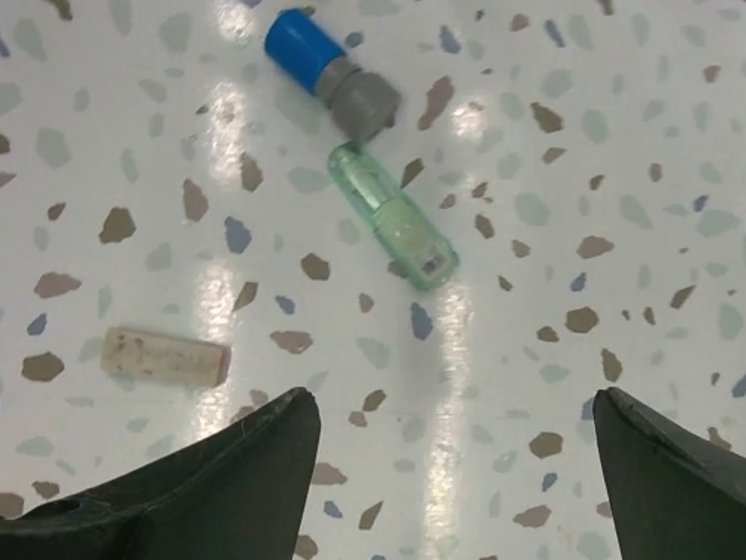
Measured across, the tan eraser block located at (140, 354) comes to 0.020 m.
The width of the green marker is 0.024 m.
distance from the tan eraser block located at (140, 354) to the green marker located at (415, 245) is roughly 0.143 m
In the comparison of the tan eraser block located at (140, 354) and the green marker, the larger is the green marker.
